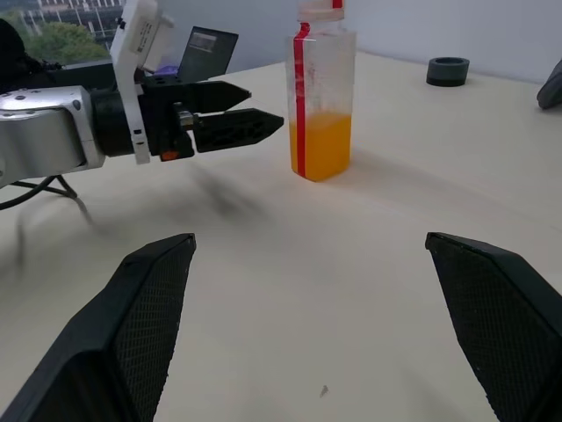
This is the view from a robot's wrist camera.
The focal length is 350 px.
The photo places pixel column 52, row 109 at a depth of 23 cm.
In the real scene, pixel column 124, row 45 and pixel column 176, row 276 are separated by 19 cm, point to point.
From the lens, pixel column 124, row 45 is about 22 cm away.
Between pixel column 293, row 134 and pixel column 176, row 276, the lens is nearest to pixel column 176, row 276.
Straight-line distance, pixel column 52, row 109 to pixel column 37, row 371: 23 cm.
